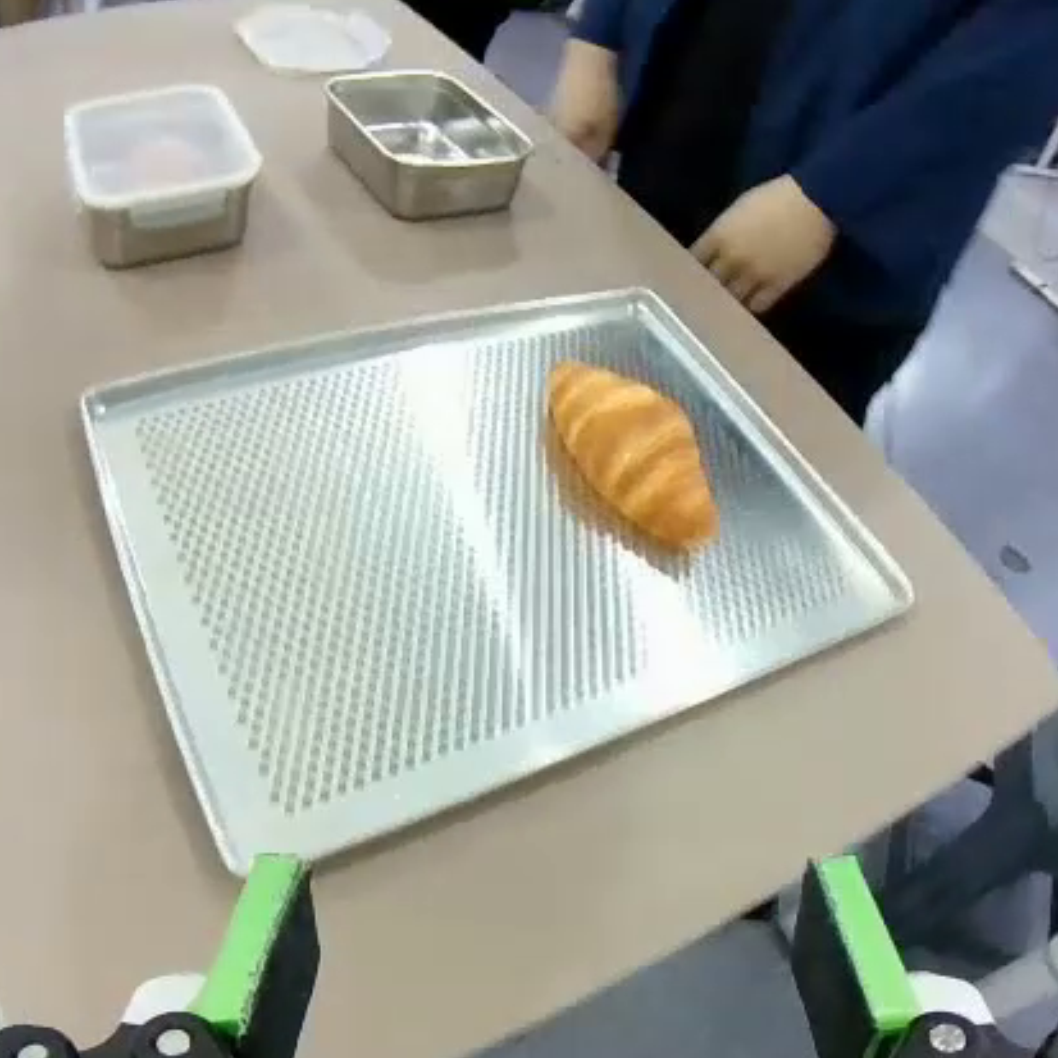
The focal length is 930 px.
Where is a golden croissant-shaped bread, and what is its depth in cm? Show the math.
Location: (626, 436)
Opposite edges: (590, 484), (682, 414)
Apparent size = √((682 - 590)² + (484 - 414)²) = 116 px
True size ≈ 6.6 cm
Distance = focal length · true size / apparent size = 930 · 6.6 / 116 = 52.9 cm
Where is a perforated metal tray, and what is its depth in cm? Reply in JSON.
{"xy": [398, 616], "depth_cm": 45.0}
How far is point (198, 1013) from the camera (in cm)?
9.8
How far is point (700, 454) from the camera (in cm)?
57.0
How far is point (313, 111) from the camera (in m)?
0.759
